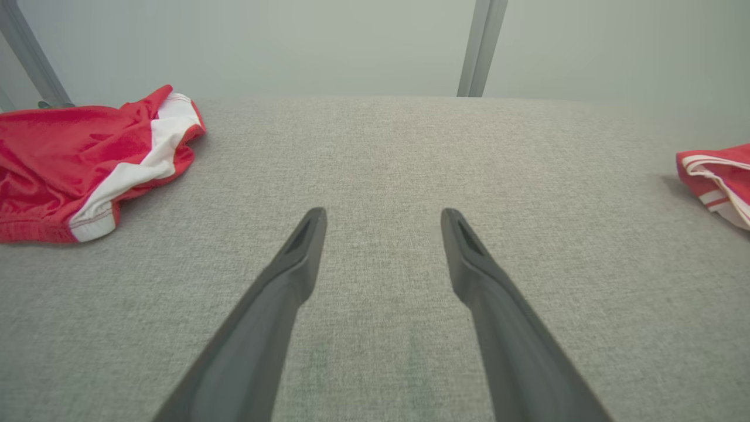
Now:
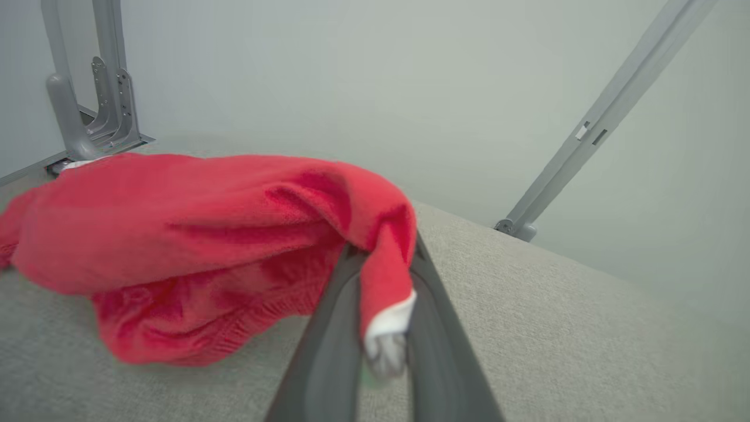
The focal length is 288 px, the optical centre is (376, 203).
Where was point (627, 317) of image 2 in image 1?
[554, 112]
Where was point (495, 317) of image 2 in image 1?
[420, 131]
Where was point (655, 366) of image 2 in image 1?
[580, 134]
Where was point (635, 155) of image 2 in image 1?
out of view
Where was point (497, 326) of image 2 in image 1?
[421, 135]
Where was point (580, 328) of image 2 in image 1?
[502, 124]
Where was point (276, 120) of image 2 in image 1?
[226, 84]
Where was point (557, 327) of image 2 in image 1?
[479, 126]
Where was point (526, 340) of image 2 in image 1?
[448, 138]
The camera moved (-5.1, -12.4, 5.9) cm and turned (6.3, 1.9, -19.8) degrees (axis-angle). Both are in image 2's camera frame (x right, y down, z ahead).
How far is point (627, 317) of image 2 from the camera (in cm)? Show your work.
Match in image 1: (554, 112)
Lens distortion: too large to triangulate
Depth by eye ~ 31.2 cm
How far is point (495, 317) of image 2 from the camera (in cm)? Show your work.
Match in image 1: (420, 131)
Lens distortion: small
Without the rotation = (420, 131) rotated by (-6.3, -1.9, 19.8) degrees = (426, 181)
Parallax in y = 181 - 317 = -136 px
Pixels from centre = 181 - 203 = -22 px
Depth = (focal length * move down - pixels from centre * move ahead) / parallax = (288 * (-12.4) - (-22) * 5.9) / (-136) = (-3571.2 - (-129.8)) / (-136) = -3441.4 / (-136) = 25.3 cm
